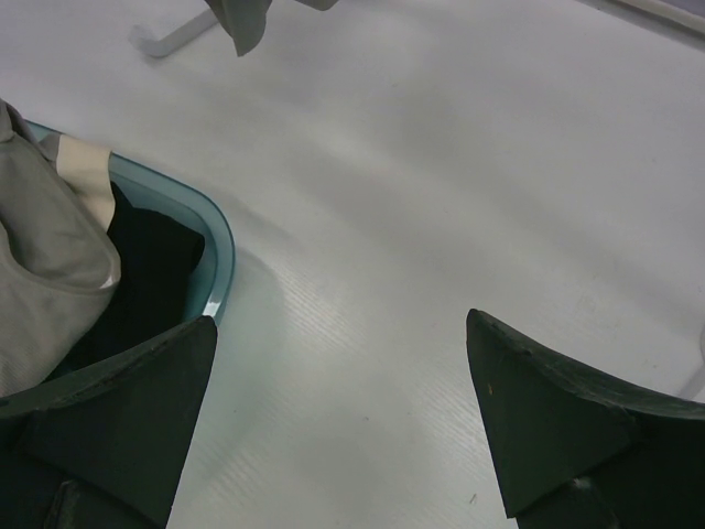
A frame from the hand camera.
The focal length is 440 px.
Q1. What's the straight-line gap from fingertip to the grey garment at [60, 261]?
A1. From the end effector fingertips to the grey garment at [60, 261] it is 0.267 metres.

